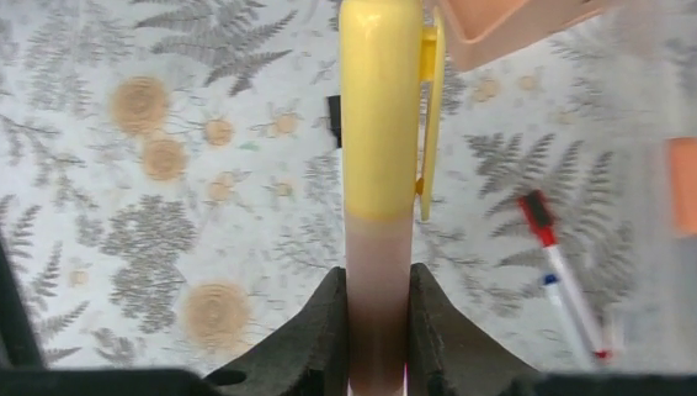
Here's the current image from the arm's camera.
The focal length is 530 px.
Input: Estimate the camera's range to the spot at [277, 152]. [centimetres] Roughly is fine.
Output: I'd estimate 34 cm.
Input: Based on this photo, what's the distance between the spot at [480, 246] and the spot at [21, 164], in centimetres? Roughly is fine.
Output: ~30 cm
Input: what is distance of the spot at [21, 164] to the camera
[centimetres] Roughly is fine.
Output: It's 36 cm away.
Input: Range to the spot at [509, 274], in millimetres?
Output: The depth is 316 mm.
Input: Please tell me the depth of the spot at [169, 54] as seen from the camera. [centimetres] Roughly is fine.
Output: Close to 36 cm.
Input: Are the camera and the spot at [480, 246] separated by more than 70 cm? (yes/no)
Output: No
